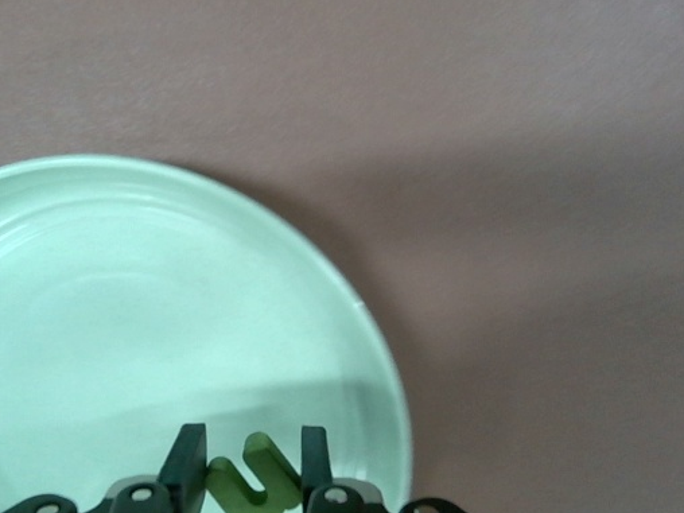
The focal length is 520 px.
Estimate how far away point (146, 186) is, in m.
0.162
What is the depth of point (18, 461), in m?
0.203
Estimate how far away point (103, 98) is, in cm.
17.6
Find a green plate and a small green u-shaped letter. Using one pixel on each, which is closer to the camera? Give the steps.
Green plate: at (72, 306), depth ~ 18.7 cm
Small green u-shaped letter: at (251, 508), depth ~ 15.2 cm
Compare the depths: 15.2 < 18.7
Answer: small green u-shaped letter
